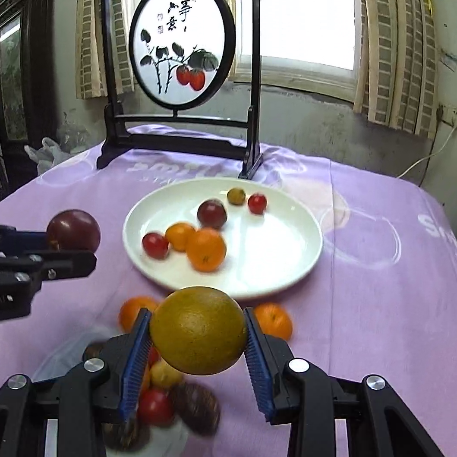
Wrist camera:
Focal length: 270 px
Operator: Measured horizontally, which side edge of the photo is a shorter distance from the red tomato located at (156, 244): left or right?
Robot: left
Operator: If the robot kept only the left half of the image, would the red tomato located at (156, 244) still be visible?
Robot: yes
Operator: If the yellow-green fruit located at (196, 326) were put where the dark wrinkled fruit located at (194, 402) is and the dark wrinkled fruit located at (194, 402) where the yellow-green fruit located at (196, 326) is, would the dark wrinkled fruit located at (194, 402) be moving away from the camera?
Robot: no
